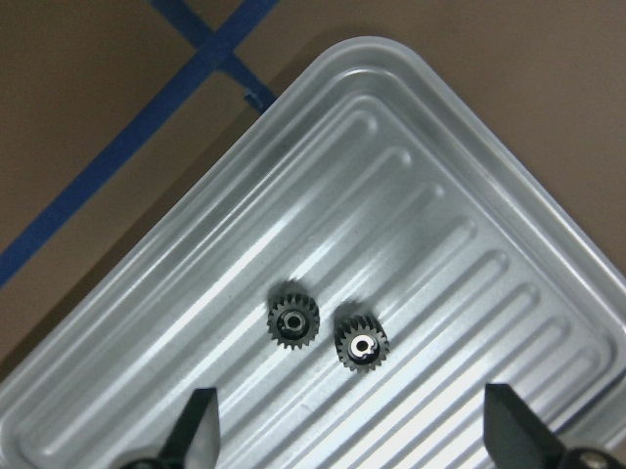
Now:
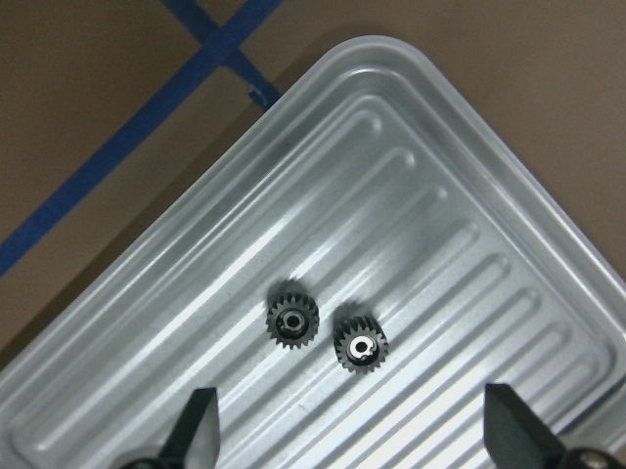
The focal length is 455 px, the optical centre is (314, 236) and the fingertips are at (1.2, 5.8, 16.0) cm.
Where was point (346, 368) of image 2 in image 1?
[347, 367]
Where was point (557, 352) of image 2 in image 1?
[557, 346]
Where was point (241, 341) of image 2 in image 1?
[242, 342]
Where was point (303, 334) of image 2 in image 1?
[304, 334]
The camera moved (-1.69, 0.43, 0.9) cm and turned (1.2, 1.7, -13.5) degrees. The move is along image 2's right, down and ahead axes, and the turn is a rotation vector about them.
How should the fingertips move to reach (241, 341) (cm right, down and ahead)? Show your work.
Match in image 1: (242, 342)
Lens distortion: small
Without the rotation = (242, 342) rotated by (-1.2, -1.7, 13.5) degrees = (204, 331)
Disparity in x = 204 - 241 = -37 px
Pixels from centre = 204 - 314 = -110 px
Depth = (focal length * move right - pixels from centre * move ahead) / disparity = (455 * (-1.69) - (-110) * 0.9) / (-37) = (-768.95 - (-99)) / (-37) = -669.95 / (-37) = 18.1 cm
Right of the camera = (x - centre x) * depth / focal length = (241 - 314) * 18.1 / 455 = -2.9 cm
Down from the camera = (y - centre y) * depth / focal length = (341 - 236) * 18.1 / 455 = 4.2 cm
Offset = (right, down, depth) - fingertips = (-2.9, 4.2, 18.1) - (1.2, 5.8, 16.0) = (-4.1, -1.6, 2.1) cm
Would closing now pinch that exact spot? no
